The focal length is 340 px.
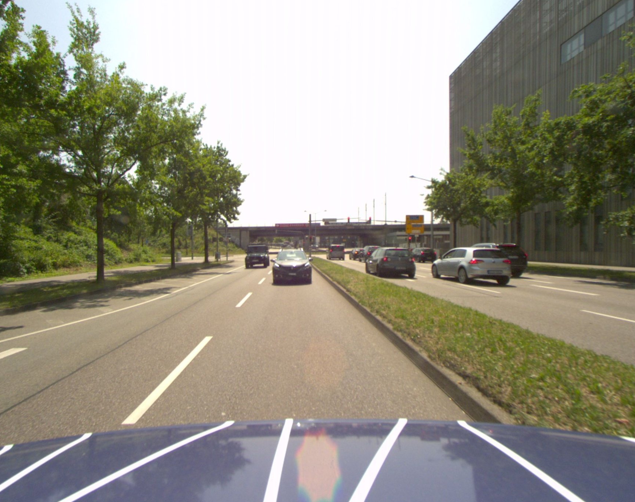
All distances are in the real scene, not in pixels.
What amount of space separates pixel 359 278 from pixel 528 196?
16061 millimetres

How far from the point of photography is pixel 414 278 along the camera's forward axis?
16.0 m

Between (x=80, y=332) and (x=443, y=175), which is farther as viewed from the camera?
(x=443, y=175)

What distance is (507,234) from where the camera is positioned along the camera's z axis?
130 ft

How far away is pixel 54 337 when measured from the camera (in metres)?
6.32

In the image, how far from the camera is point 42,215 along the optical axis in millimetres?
25275

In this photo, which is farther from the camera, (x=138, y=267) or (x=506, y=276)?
(x=138, y=267)

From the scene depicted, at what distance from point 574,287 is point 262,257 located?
63.0ft

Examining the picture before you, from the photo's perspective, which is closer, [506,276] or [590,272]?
[506,276]

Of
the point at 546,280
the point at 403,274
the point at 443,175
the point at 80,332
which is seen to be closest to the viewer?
the point at 80,332

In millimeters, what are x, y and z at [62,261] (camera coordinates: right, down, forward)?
(-16726, 668, 20495)

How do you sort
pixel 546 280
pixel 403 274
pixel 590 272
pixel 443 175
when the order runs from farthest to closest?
pixel 443 175
pixel 590 272
pixel 546 280
pixel 403 274

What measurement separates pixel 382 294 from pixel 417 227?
135 ft

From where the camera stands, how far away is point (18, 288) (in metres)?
13.5

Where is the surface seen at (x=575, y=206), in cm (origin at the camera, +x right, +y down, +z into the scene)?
(1401, -246, 1983)

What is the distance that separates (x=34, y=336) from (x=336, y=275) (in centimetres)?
1203

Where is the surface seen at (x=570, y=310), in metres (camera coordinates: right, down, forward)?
(6.19, 1.48, 8.90)

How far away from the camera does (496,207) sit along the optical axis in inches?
1161

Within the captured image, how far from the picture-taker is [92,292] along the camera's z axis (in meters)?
12.4

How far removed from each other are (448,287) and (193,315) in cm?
968

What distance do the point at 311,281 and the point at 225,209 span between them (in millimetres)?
18987

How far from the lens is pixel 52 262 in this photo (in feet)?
61.3

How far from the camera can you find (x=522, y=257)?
17.2 m
